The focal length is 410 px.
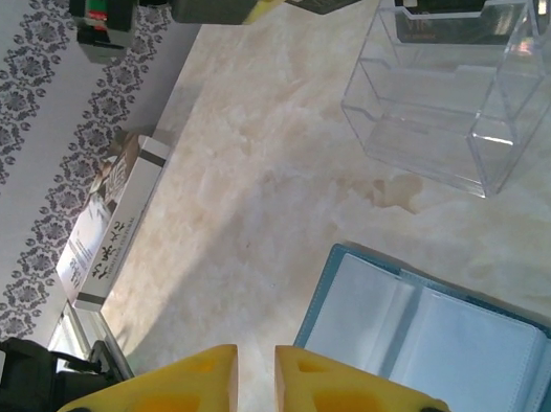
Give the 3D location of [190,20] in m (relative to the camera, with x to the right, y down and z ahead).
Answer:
(-0.040, -0.088, 0.193)

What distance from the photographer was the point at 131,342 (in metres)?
0.49

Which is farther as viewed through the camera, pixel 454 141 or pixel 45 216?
pixel 45 216

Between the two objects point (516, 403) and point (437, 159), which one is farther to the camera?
point (437, 159)

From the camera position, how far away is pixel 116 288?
0.58 m

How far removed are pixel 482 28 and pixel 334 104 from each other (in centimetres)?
15.1

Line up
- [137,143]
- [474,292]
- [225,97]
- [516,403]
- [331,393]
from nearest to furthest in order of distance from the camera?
[331,393], [516,403], [474,292], [225,97], [137,143]

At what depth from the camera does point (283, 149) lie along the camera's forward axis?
15.81 inches

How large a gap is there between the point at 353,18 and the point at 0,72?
0.54 meters

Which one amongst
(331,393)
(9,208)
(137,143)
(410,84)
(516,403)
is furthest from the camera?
(9,208)

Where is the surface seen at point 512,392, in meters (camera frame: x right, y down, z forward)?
(0.107, 0.085, 0.190)

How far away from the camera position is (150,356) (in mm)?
449

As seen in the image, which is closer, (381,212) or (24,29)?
(381,212)

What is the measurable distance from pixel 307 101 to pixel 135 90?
0.44m

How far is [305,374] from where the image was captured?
0.07 metres

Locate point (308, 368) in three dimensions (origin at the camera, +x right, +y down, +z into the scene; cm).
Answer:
(0.6, 3.1, 7.9)

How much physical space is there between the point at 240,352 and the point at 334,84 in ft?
0.82

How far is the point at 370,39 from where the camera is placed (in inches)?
14.26

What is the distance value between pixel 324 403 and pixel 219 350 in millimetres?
25

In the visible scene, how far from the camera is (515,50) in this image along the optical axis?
215 millimetres

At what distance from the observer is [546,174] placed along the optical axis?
8.70 inches

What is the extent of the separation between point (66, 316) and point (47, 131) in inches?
12.59

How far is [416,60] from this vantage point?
0.32 meters
